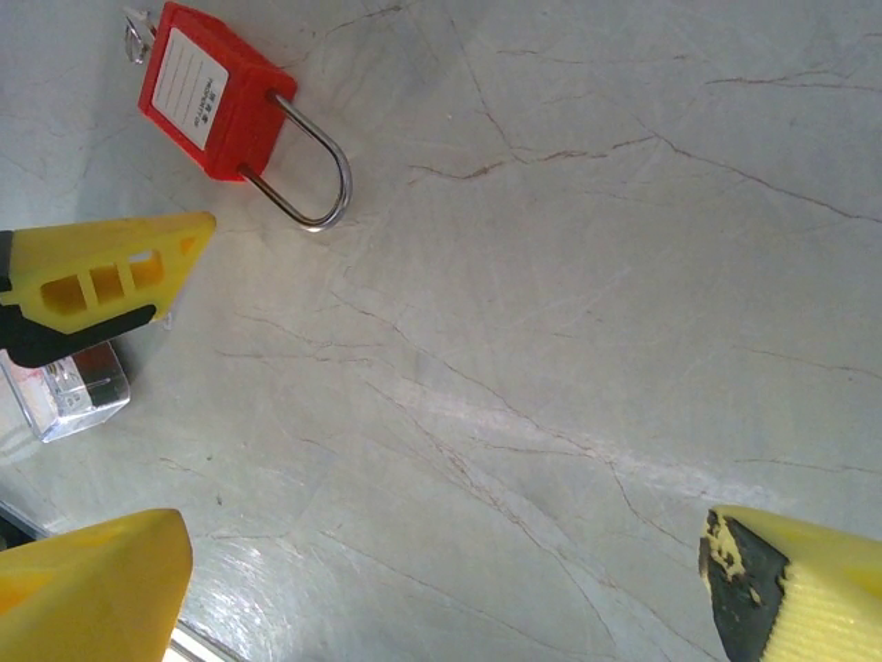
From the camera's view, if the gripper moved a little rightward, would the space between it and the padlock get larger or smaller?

larger

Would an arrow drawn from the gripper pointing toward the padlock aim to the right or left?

left

